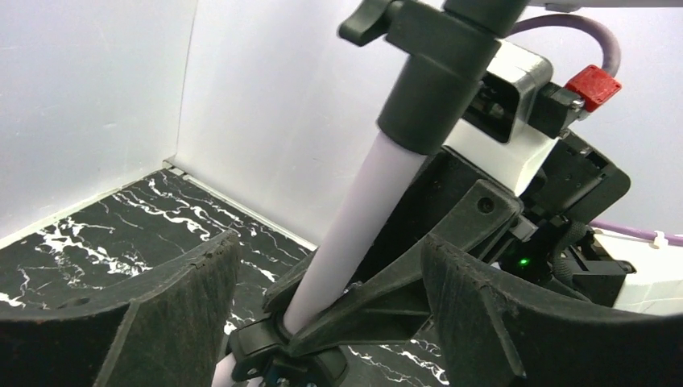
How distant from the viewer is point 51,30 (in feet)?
1.315

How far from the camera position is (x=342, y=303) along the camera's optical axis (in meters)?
0.158

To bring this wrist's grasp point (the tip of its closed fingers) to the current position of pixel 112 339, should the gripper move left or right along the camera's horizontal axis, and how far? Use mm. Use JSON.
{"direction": "left", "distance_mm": 38}

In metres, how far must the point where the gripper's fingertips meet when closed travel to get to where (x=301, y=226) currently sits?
0.580

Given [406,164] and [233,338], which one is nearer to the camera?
[406,164]

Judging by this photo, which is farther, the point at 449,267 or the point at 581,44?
the point at 581,44

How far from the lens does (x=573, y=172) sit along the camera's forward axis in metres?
0.220

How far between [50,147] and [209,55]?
295 millimetres

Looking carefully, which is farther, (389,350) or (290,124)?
(290,124)

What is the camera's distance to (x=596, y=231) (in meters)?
0.277

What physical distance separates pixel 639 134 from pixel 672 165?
6.7 centimetres

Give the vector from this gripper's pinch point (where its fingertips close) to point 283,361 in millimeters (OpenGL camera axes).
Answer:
(-22, -59, -12)

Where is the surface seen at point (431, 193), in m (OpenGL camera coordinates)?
(0.053, 0.002, -0.192)

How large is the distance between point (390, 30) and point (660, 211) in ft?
2.072

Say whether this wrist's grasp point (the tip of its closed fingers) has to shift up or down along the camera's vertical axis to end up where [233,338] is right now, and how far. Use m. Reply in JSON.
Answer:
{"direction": "down", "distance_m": 0.049}

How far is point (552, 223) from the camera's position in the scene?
23.9cm

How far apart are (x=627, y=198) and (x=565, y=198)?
1.378 feet

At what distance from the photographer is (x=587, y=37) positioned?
458 millimetres

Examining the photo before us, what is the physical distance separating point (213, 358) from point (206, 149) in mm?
657

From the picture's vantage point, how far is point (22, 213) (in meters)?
0.467

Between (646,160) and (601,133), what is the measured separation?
75 millimetres

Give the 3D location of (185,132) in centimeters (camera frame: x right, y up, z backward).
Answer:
(-30.6, 13.2, -71.1)

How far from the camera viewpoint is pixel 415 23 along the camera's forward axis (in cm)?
10.4

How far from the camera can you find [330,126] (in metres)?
0.619

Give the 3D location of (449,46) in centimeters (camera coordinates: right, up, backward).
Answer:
(3.3, 4.4, -10.0)

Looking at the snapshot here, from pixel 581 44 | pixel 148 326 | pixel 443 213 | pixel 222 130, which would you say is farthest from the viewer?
pixel 222 130

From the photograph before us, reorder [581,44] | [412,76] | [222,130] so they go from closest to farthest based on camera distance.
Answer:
[412,76]
[581,44]
[222,130]
